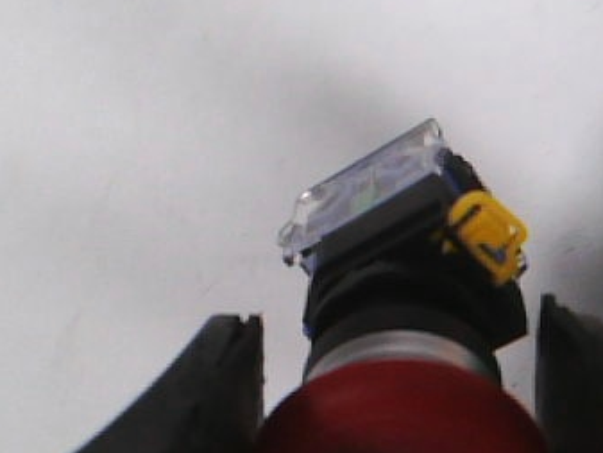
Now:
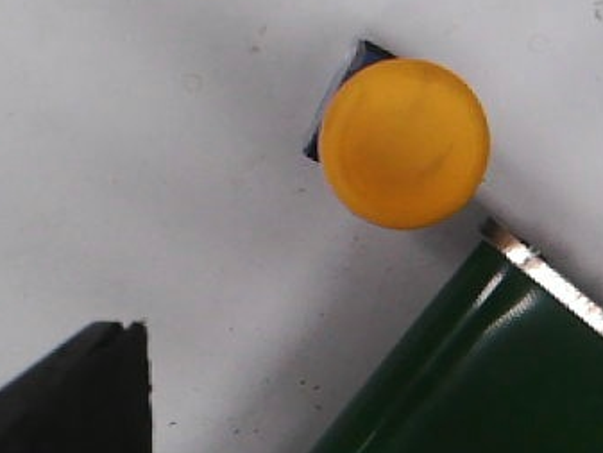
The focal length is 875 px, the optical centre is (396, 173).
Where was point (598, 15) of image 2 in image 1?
out of view
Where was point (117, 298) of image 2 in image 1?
[450, 129]
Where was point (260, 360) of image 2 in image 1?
[586, 169]
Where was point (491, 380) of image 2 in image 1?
out of view
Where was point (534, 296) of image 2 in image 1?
out of view
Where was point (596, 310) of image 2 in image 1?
out of view
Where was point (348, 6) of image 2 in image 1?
out of view
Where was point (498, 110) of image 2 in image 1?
out of view
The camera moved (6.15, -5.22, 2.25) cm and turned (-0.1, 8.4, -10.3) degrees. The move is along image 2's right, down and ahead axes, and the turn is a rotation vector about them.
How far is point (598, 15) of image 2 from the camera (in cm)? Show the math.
Same point in image 1: out of view, so can't triangulate
Estimated depth ≈ 27.1 cm
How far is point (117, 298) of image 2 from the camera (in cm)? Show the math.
Same point in image 1: (450, 129)
Lens distortion: small
With the camera's turn undone = (450, 129) rotated by (0.1, -8.4, 10.3) degrees = (329, 126)
Disparity in x = 329 - 117 = 212 px
Pixels from centre = 329 - 396 = -67 px
Depth = (focal length · move right - pixels from centre · move ahead) / disparity = (875 · 6.15 - (-67) · 2.25) / 212 = (5381.25 - (-150.75)) / 212 = 5532 / 212 = 26.1 cm
